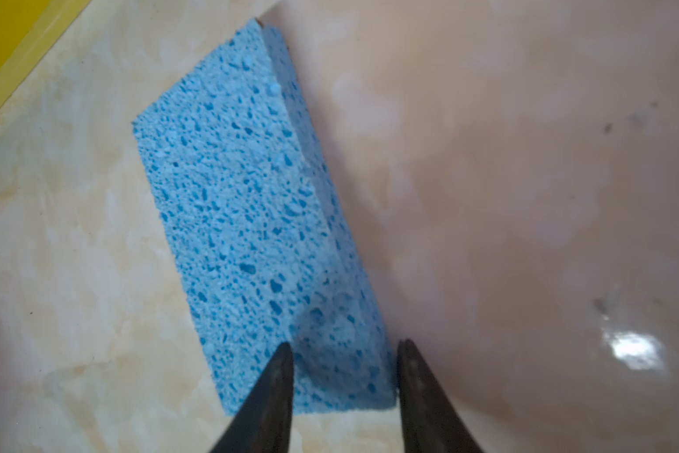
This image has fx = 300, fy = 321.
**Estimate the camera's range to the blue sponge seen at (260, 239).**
9.9 centimeters.

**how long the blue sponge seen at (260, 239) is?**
11.7 centimeters.

